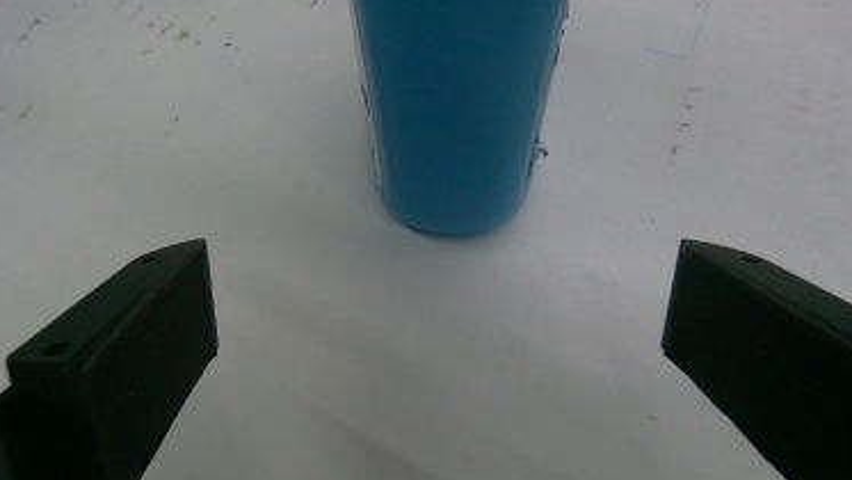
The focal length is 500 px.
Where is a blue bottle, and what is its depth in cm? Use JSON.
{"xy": [457, 14], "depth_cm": 8.5}
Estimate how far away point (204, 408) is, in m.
0.127
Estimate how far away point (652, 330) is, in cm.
12.8
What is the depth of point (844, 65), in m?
0.171
